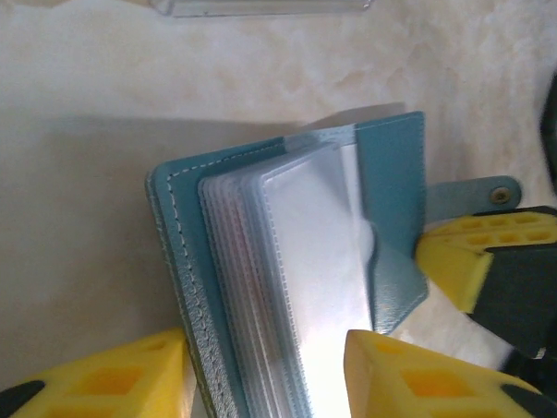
the depth at the surface at column 539, row 130 in centimetres? Leave out the unit.
Answer:
37.3
how far away is the surface at column 326, row 143 from the camera in this shot
(in centimetres) Leave out the unit.
Answer:
12.5
Checking: how far is the surface at column 281, row 393 from my camera right now in centimetres? Leave out the unit.
Answer:
9.6
Estimate the distance between the camera and the surface at column 74, row 42. (in centimetres) Leave out the unit.
Answer:
8.6
How far back from the lens is the surface at column 329, row 267 in centimetres? Leave out the unit.
Answer:
11.1
